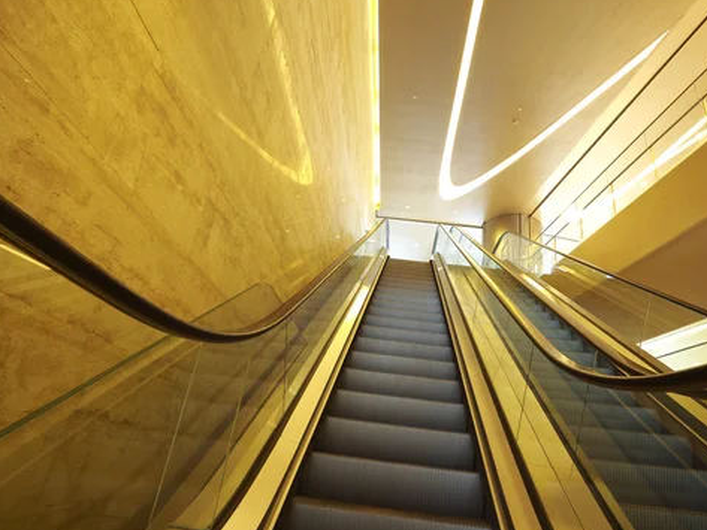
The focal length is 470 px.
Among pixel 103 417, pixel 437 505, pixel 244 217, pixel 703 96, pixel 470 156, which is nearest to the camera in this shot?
pixel 103 417

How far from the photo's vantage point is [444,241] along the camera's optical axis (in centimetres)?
1100

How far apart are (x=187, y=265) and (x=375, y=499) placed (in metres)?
1.63

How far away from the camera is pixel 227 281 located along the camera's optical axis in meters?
3.31

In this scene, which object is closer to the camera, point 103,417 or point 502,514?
point 103,417

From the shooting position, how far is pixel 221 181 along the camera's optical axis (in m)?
3.16

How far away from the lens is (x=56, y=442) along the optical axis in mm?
1315

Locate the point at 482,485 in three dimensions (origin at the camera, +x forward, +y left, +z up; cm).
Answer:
(239, -67, -115)

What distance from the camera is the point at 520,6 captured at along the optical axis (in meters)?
6.23

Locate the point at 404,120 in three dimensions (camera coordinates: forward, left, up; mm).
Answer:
(9253, -1025, 2874)

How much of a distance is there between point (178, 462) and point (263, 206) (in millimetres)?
2495

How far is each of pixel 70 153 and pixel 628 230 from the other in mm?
6824

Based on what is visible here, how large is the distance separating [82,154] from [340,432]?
78.2 inches

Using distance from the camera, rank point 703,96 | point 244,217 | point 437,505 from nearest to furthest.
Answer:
point 437,505
point 244,217
point 703,96

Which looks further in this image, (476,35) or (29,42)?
(476,35)

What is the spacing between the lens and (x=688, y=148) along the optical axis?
18.1 feet

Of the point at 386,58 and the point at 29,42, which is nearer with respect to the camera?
the point at 29,42

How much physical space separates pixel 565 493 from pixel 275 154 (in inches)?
132

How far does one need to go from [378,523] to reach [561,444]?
97 cm

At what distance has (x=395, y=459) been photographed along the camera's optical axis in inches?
107

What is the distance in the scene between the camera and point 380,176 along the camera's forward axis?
12.4 metres

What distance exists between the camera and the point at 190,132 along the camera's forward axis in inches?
106

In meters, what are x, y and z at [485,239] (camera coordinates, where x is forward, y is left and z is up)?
(14.99, -4.30, 0.83)
